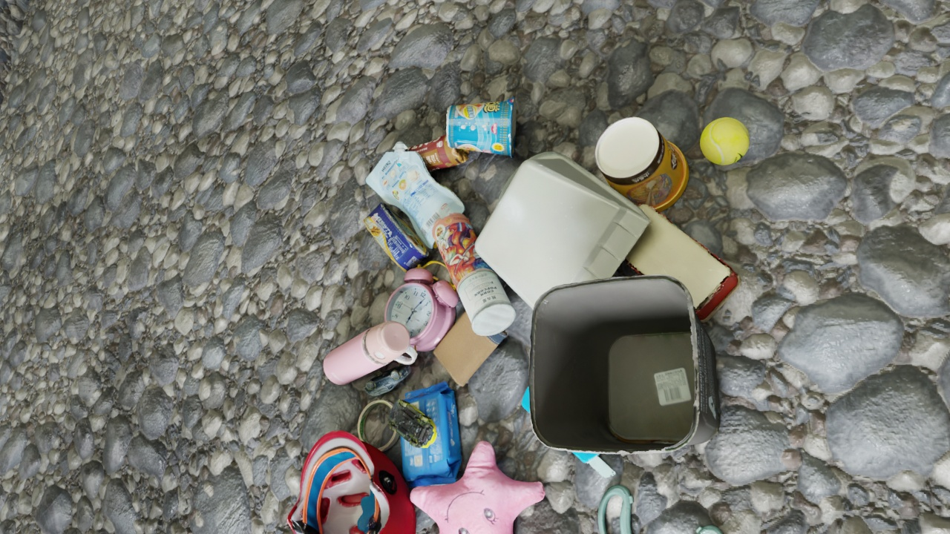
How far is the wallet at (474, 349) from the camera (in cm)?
109.8
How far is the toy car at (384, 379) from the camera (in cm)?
115.6
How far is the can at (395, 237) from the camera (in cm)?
121.2
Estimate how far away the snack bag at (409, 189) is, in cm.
120.2
